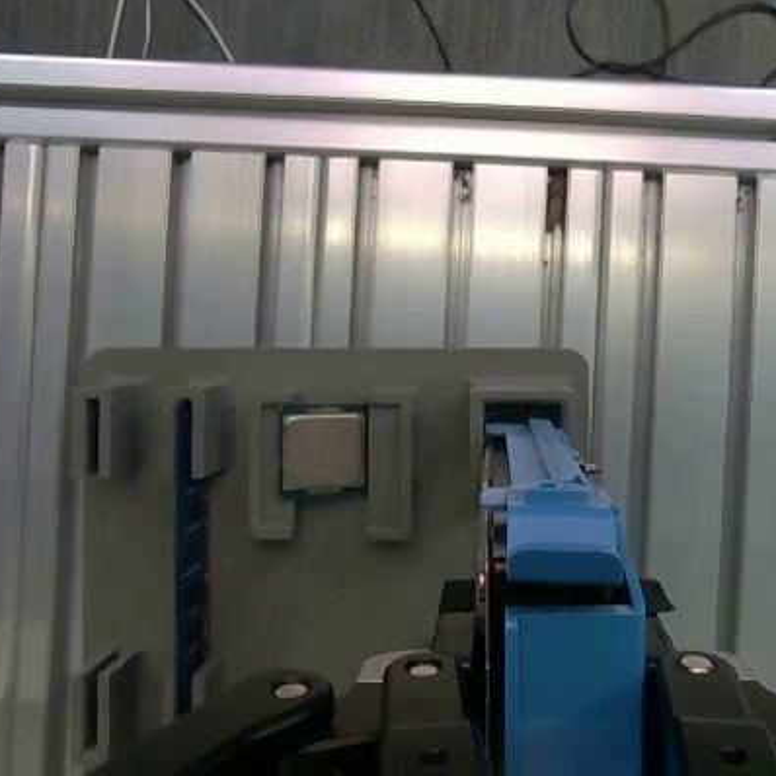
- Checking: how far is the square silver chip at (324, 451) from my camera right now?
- I'd estimate 30.5 centimeters.
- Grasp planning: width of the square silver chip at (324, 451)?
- The square silver chip at (324, 451): about 3.2 centimeters.
